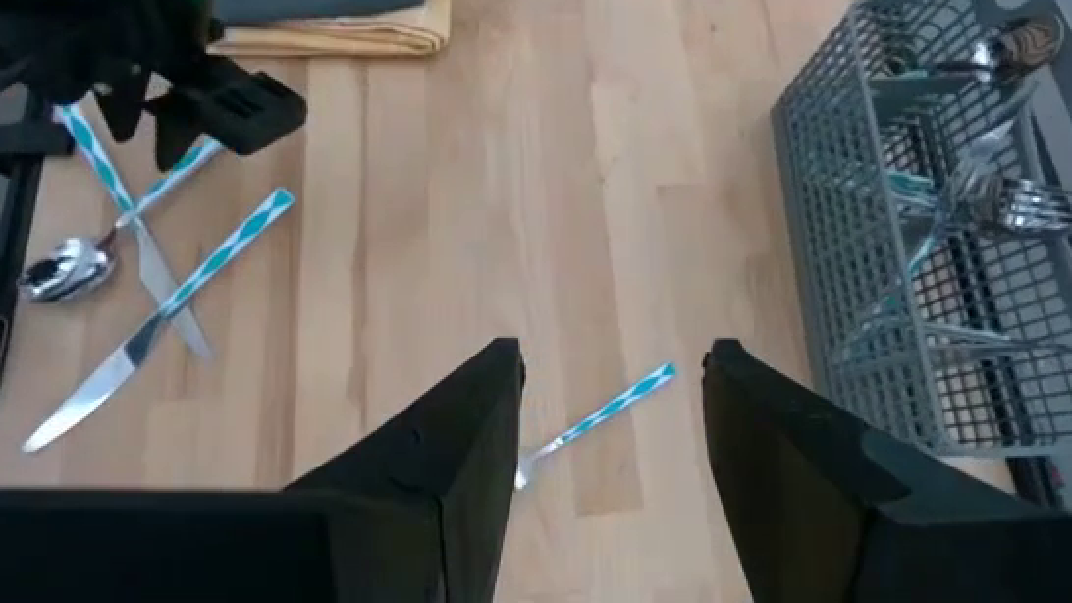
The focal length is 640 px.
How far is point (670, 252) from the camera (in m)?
0.51
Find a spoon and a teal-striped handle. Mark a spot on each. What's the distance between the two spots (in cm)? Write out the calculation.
Spoon: pixel (664, 370), depth ≈ 47.4 cm
Teal-striped handle: pixel (277, 203), depth ≈ 47.5 cm
Offset in the image plane ≈ 31.6 cm
Depth offset = 47.5 - 47.4 = 0.1 cm
Distance = √(offset in the image plane² + depth offset²) = √(31.6² + 0.1²) = 31.6 cm
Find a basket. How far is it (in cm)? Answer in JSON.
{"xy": [1027, 399], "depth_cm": 38.9}
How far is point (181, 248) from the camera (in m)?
0.46
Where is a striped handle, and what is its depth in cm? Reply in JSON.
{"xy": [75, 122], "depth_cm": 46.7}
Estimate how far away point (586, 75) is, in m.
0.56
